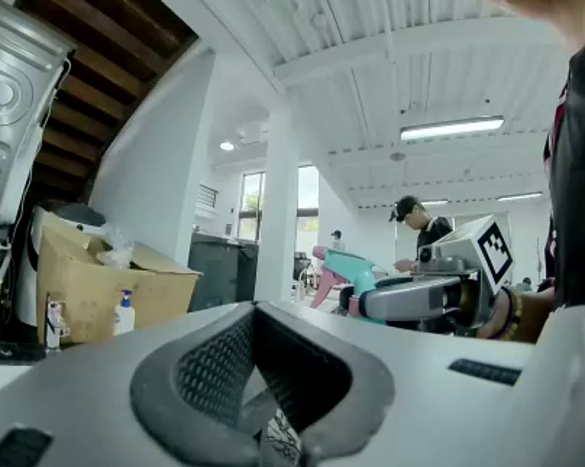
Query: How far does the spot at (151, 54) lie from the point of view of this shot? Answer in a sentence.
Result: I'd estimate 112.0 cm.
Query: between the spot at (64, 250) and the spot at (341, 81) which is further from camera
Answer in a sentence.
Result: The spot at (341, 81) is the farther one.
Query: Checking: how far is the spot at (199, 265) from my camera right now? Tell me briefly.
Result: Approximately 135.6 cm.
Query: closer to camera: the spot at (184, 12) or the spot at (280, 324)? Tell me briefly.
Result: The spot at (280, 324), by the look of it.
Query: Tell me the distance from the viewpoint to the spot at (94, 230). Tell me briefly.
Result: 111.2 cm, roughly.
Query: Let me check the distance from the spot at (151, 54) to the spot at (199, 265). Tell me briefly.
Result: Approximately 169.9 cm.
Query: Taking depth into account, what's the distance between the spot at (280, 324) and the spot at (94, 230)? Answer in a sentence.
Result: It comes to 166.0 cm.
